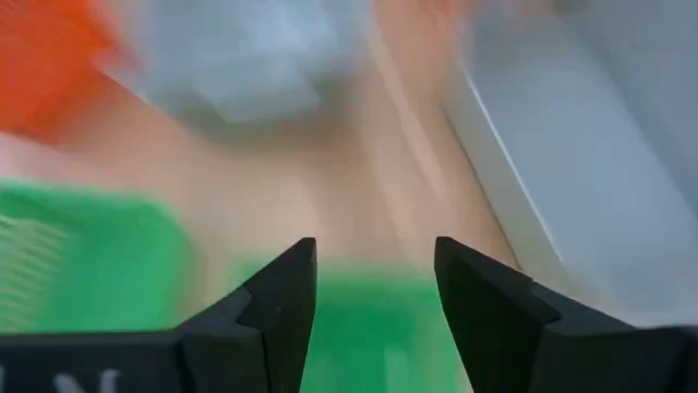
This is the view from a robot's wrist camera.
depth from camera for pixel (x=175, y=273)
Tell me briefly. Along the camera's viewing axis, pixel (x=175, y=273) is 222 mm out.
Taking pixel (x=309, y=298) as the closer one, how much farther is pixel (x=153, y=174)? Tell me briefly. In this image, pixel (x=153, y=174) is behind pixel (x=309, y=298) by roughly 156 mm.
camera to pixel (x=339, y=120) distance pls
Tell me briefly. From the lens, pixel (x=339, y=120) is about 251 mm away.
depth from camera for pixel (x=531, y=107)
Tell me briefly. The distance from the camera to pixel (x=531, y=107) is 251 mm.
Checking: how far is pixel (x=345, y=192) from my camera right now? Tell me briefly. Pixel (x=345, y=192) has a depth from the camera of 231 mm.
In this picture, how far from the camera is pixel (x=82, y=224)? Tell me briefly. Pixel (x=82, y=224) is at a depth of 228 mm.
